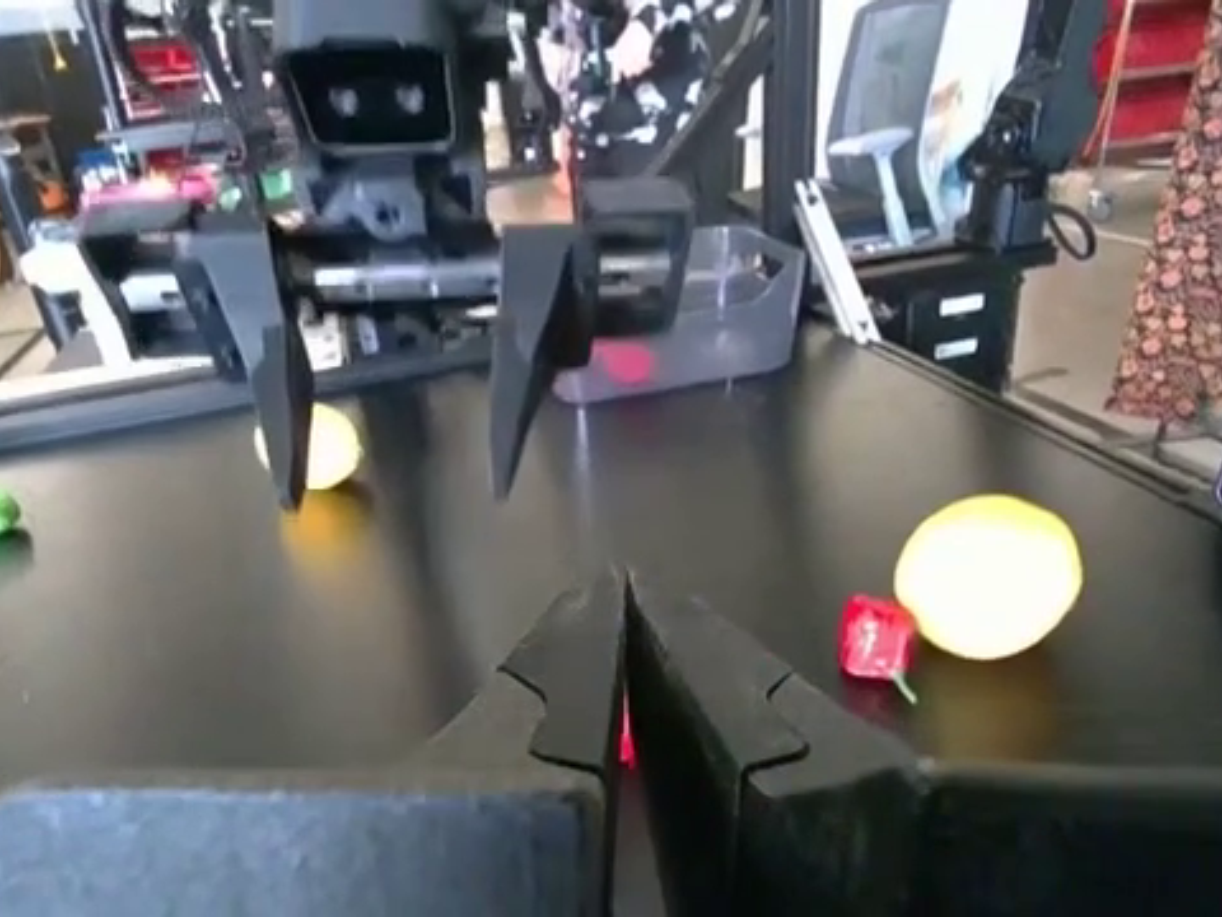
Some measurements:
The yellow lemon seen at (991, 571) has a width of 63 mm.
The yellow lemon seen at (991, 571) sits 298 mm from the camera.
The straight-line distance between the small red pepper seen at (879, 622) and the yellow lemon seen at (991, 571) is 43 mm.
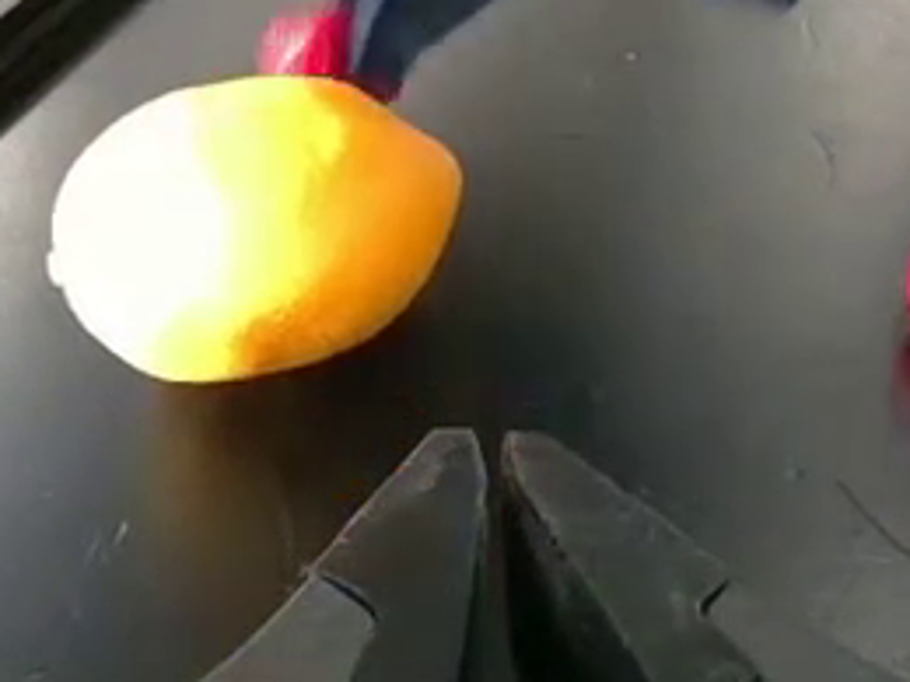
The lemon seen at (260, 197) has a width of 75 mm.
The lemon seen at (260, 197) sits 203 mm from the camera.
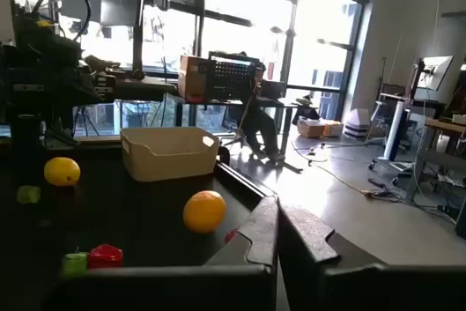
The round yellow-orange fruit seen at (206, 207) has a width of 58 mm.
The round yellow-orange fruit seen at (206, 207) sits 401 mm from the camera.
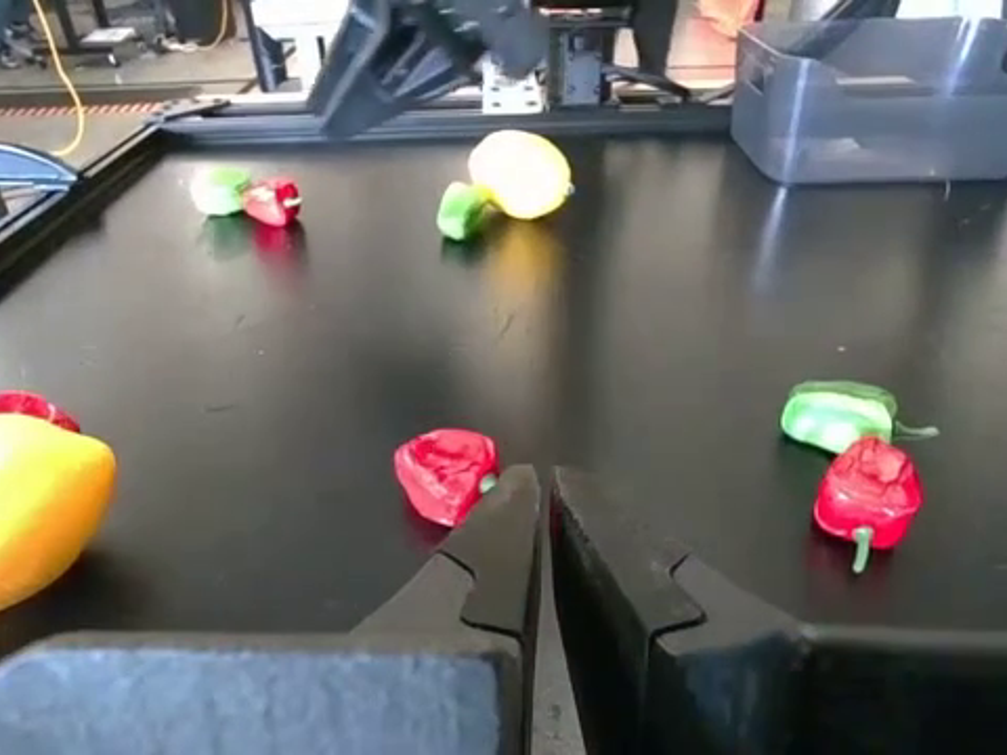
The red pepper seen at (867, 504) has a width of 33 mm.
The red pepper seen at (867, 504) sits 206 mm from the camera.
